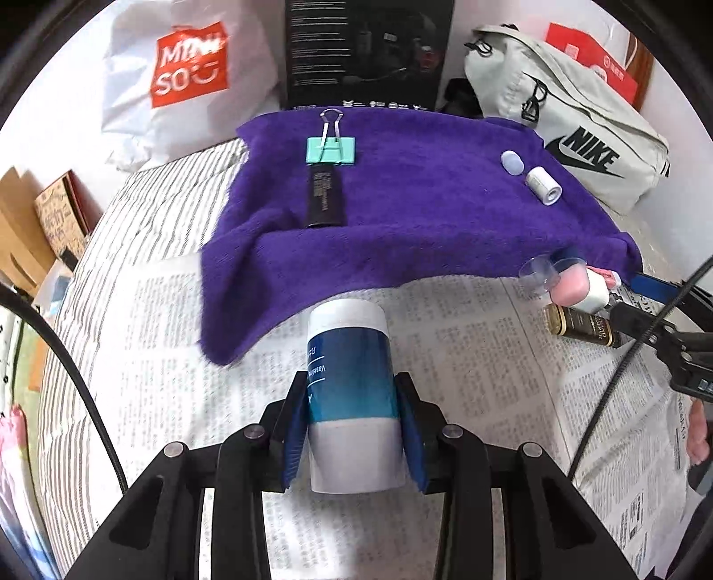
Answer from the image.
1. distance from camera to the blue-and-white cylindrical plastic bottle seen at [352, 397]?
0.090 meters
2. What's the range from the camera to the point at [233, 299]?
0.116 meters
3. what depth is the purple towel seen at [424, 214] at
0.186 meters
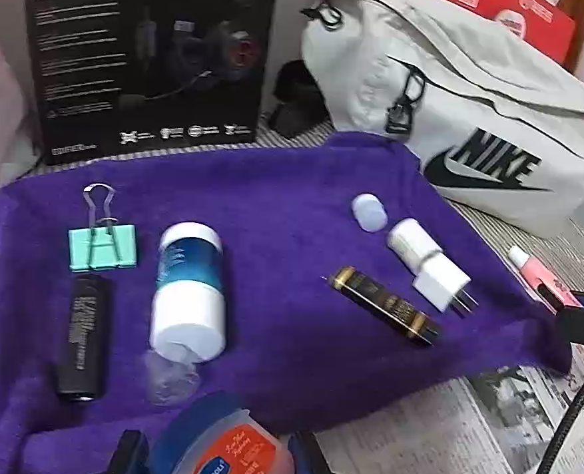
4. distance from camera to the black headset box seen at [151, 42]?
0.306 meters
5. What's the range from the camera to the purple towel seen at [278, 222]?
0.308 meters
6. what depth is the white Nike bag seen at [457, 95] at
0.352 meters
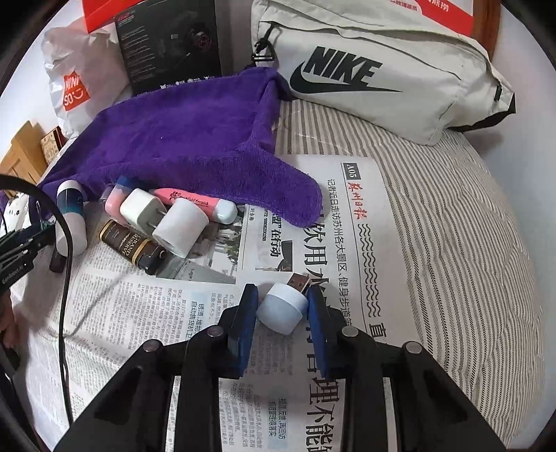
7. distance from camera to the point at [185, 110]?
0.248 meters
8. What's the range from the camera to the dark brown tube seen at [134, 249]?
0.131 meters
9. what depth is the striped bed sheet seen at [452, 226] at
0.157 meters
